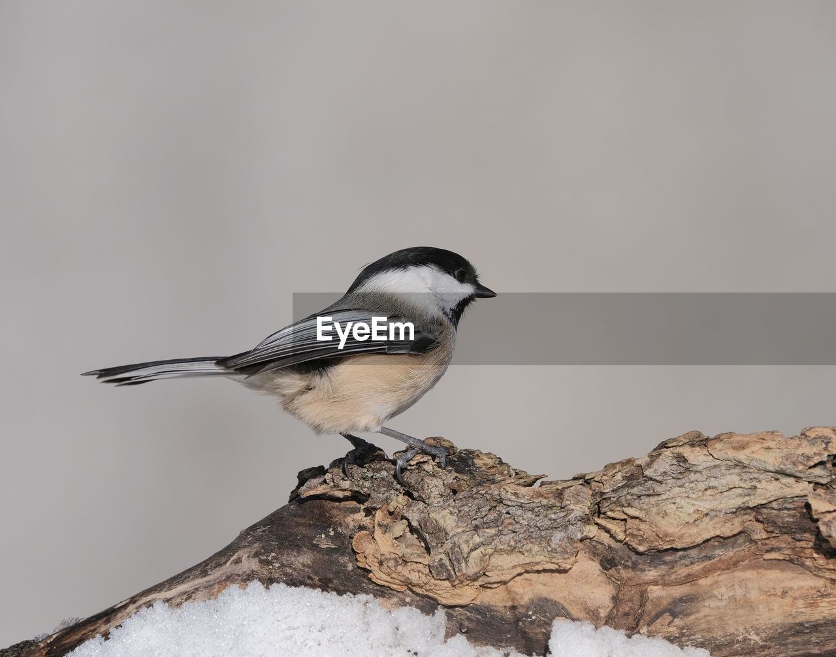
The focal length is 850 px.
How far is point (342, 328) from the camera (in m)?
0.253
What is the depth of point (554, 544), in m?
0.200
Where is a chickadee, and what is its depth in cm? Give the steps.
Location: (349, 357)
Opposite edges: (84, 373), (492, 293)
Apparent span = √((492 - 84)² + (373 - 293)²) = 416 px
Actual span ≈ 12.4 cm
Distance = focal length × actual span / apparent span = 850 × 12.4 / 416 = 25.3 cm
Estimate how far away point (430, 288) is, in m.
0.283
